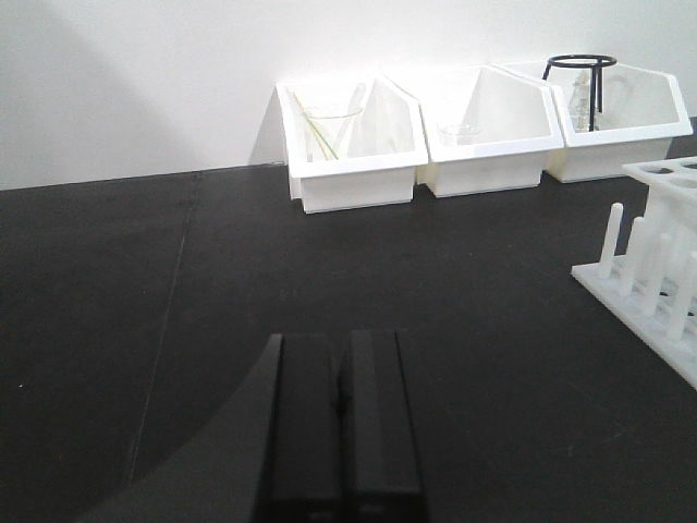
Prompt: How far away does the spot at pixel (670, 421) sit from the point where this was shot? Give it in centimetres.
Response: 32.5

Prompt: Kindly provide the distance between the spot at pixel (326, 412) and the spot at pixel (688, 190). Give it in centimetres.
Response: 38.8

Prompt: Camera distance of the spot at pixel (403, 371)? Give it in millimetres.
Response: 97

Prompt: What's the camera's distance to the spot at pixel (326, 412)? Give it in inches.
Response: 3.4

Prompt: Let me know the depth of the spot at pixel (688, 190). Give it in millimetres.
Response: 379

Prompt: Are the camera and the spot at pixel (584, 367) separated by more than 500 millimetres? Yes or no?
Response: no

